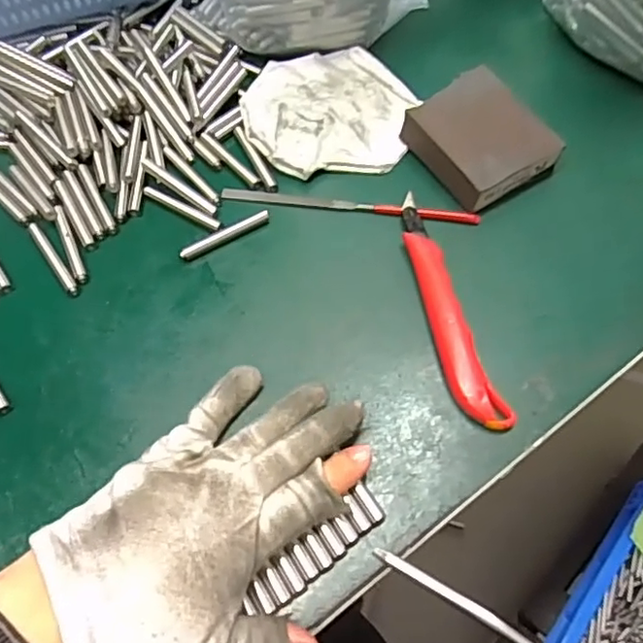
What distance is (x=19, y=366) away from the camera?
0.337 metres

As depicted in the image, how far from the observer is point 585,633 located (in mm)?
793

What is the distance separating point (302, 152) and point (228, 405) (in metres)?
0.175

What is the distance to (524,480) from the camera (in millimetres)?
1014

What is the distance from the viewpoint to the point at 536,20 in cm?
47.9

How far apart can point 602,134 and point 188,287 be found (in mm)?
293

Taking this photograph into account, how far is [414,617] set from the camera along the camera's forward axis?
969 millimetres

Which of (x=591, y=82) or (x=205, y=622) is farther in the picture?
(x=591, y=82)

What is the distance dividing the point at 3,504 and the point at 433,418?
0.219 m

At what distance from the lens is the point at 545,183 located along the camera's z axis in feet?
1.298

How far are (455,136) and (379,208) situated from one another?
0.210 feet

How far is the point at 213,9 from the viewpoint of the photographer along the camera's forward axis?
0.458 metres

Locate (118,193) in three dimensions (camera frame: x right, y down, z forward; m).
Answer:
(-0.128, -0.081, 0.387)

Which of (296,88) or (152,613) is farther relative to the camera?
(296,88)

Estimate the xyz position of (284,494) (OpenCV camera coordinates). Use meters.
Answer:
(-0.017, 0.078, 0.275)

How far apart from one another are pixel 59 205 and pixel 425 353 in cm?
24.4

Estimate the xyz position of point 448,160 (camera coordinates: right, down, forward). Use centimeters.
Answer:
(7.7, -9.8, 37.3)

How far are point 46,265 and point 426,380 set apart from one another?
0.233 metres

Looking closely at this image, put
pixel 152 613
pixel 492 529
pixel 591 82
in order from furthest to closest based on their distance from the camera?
pixel 492 529
pixel 591 82
pixel 152 613

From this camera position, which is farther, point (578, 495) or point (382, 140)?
point (578, 495)

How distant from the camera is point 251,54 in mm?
451

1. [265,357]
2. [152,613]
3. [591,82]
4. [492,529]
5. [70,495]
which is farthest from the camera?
[492,529]

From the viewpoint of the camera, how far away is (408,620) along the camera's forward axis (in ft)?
3.180
